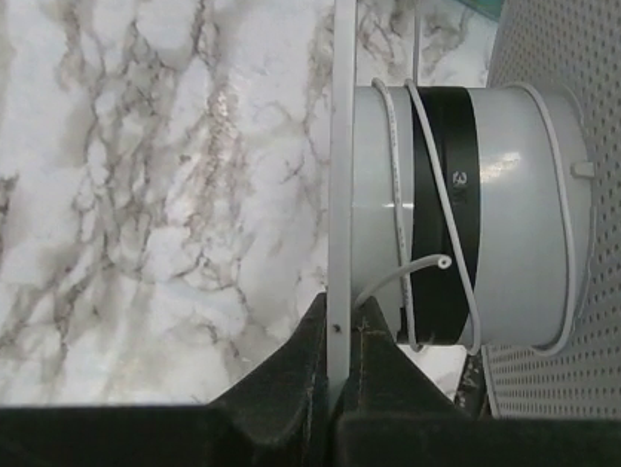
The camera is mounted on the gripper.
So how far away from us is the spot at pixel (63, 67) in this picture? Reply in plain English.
That's 466 millimetres.
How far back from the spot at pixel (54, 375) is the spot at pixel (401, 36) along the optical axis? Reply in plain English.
Around 106 millimetres, I think.
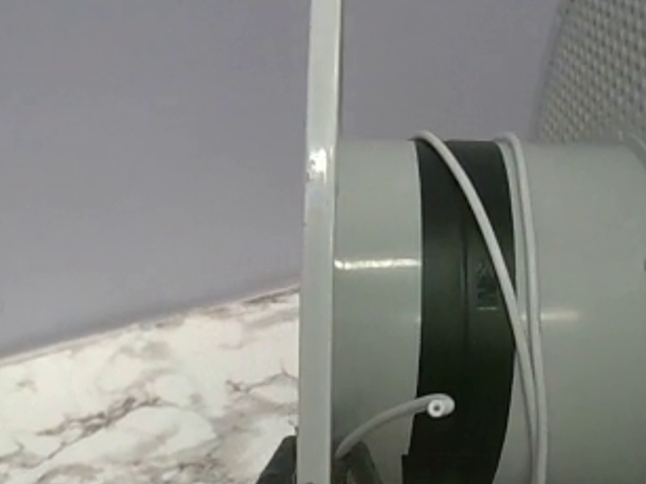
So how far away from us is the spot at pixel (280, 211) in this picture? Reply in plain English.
That's 744 millimetres.
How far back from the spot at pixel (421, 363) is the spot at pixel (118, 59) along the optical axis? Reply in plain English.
Around 401 millimetres, I think.
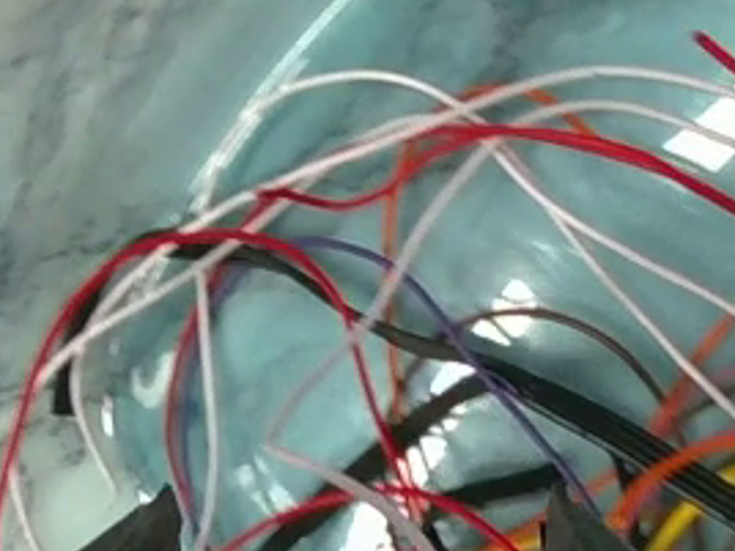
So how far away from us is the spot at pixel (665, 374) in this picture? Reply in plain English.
That's 212 millimetres.
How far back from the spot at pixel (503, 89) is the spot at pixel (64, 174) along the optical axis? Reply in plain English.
Around 53 millimetres, I think.
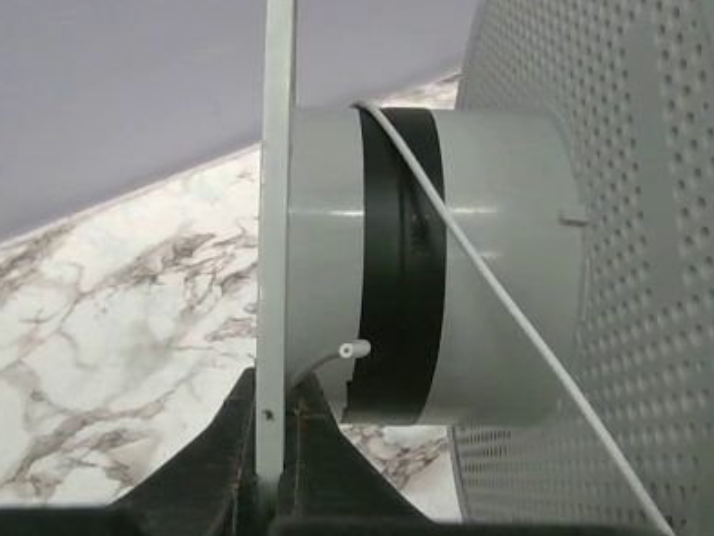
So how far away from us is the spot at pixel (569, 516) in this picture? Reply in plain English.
That's 150 millimetres.
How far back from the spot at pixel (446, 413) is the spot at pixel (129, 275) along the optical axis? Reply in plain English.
Around 461 millimetres, I think.
